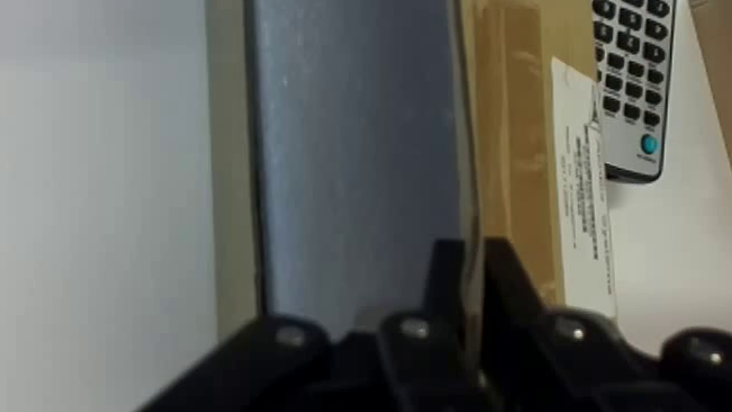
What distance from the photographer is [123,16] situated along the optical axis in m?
0.258

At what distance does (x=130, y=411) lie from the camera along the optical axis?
24.7cm

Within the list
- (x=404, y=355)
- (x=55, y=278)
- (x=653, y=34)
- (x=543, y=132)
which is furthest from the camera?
(x=653, y=34)

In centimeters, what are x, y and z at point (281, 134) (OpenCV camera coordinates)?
(-2.1, -1.8, 20.3)

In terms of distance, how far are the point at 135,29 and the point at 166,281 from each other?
0.081m

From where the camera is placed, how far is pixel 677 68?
38.1 cm

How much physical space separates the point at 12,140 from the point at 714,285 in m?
0.298

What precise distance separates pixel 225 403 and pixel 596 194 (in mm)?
156

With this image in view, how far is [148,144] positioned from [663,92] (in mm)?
208

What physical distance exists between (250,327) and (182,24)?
0.168m

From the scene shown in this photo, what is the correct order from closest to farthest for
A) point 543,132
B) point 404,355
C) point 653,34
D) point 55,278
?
point 404,355
point 543,132
point 55,278
point 653,34

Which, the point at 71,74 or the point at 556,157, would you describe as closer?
the point at 556,157

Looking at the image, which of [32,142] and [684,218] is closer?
[32,142]

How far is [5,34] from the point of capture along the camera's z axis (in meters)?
0.240

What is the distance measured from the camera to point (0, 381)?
0.231 meters

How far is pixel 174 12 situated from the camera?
10.49 inches

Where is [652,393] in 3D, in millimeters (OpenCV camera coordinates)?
(36, 23, 106)

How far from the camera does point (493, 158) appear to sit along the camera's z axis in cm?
18.4

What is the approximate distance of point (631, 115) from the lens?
0.331m

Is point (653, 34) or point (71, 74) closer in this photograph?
point (71, 74)

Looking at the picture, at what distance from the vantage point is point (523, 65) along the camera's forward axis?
200 millimetres

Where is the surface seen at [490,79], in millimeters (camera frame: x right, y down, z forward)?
(27, -28, 185)

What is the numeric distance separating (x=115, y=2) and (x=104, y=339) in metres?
0.106
